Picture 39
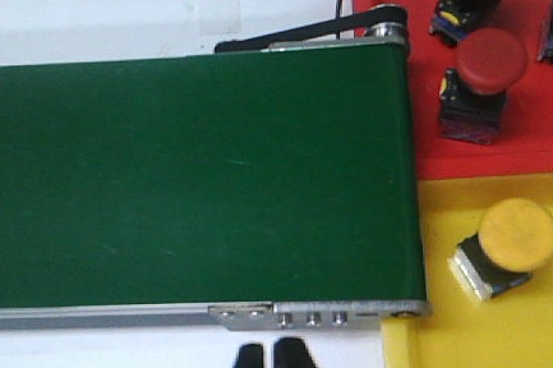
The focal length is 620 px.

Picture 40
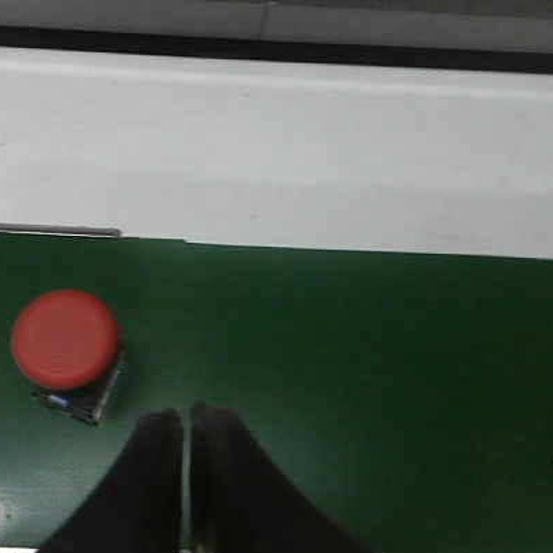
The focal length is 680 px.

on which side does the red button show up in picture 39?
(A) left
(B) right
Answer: (B)
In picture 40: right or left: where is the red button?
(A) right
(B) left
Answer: (B)
